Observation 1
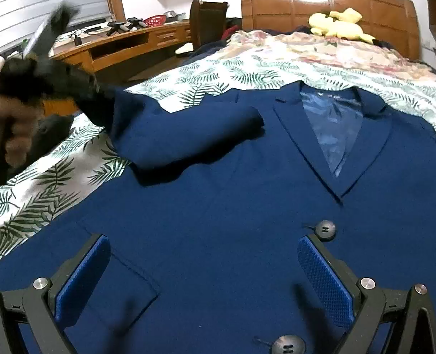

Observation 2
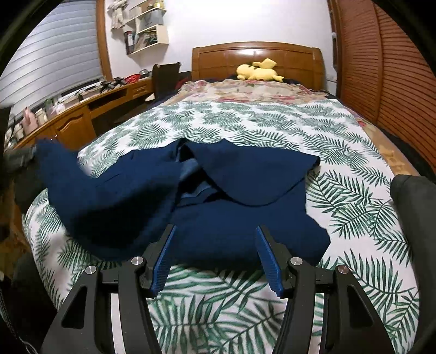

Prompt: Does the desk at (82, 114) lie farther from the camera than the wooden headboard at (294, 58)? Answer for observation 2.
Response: no

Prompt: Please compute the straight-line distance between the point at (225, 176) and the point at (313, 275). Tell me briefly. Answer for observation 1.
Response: Straight line: 17.9 centimeters.

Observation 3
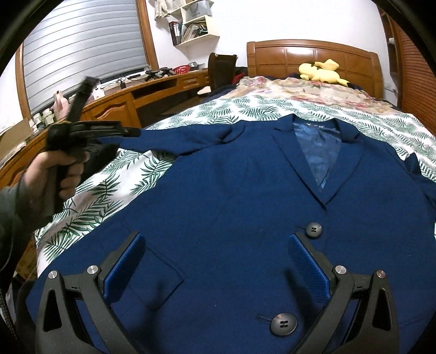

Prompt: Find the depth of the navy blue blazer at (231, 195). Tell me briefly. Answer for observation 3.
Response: Depth: 24.7 centimeters.

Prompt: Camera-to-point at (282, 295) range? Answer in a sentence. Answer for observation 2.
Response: I'd say 6.1 centimeters.

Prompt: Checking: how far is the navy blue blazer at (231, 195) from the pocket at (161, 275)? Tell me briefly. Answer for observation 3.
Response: Straight line: 14.5 centimeters.

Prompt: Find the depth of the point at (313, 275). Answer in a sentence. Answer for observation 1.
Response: I'd estimate 9.8 centimeters.

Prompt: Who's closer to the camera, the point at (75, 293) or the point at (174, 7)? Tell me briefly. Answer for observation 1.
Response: Closer: the point at (75, 293)

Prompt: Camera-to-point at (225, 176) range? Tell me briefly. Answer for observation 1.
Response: 26.6 centimeters from the camera.

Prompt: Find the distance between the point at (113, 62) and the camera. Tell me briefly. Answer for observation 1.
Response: About 108.2 centimeters.

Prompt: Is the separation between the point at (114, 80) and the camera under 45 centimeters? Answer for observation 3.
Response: no

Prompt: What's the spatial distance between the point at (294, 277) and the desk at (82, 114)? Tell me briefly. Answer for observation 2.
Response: About 153.1 centimeters, straight-line.

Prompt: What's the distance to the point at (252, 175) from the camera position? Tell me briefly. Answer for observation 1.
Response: Depth: 26.3 centimeters.

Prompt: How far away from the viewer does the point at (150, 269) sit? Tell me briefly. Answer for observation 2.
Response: Somewhere near 7.0 centimeters.

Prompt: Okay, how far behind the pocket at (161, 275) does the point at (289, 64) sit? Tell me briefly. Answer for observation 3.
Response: About 105.6 centimeters further away.

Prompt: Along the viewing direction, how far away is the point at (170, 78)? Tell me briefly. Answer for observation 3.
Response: Around 122.6 centimeters.

